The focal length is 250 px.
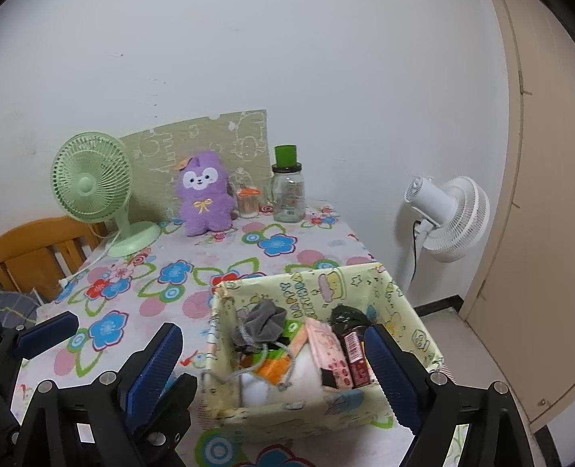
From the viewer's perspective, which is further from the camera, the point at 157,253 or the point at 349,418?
the point at 157,253

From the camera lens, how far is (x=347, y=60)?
1.914 feet

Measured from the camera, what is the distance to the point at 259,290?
26.9 cm

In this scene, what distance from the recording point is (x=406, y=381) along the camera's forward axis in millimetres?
66

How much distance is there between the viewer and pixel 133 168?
610 millimetres

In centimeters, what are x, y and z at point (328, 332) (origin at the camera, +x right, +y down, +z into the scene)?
(4.6, 10.8, 25.7)

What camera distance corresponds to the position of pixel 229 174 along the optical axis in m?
0.685

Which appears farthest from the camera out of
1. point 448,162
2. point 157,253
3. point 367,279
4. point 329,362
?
point 448,162

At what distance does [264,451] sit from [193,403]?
3.97 inches

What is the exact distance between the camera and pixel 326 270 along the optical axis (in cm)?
27.8

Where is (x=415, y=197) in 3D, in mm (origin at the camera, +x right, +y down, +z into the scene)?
(368, -111, 643)

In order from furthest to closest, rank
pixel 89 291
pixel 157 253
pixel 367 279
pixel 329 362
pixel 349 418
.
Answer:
pixel 157 253, pixel 89 291, pixel 367 279, pixel 329 362, pixel 349 418

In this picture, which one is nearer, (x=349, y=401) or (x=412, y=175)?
(x=349, y=401)

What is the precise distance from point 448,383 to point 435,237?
2.423 ft

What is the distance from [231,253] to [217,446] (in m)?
0.378

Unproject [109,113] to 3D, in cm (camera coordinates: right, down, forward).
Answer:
(-49.8, -36.6, 51.6)

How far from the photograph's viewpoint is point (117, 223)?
548mm

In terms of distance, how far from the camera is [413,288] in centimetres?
107.6

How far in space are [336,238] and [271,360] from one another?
1.186ft

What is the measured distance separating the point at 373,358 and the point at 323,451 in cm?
17.3

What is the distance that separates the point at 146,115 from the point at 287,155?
418 mm

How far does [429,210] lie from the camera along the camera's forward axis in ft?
2.126
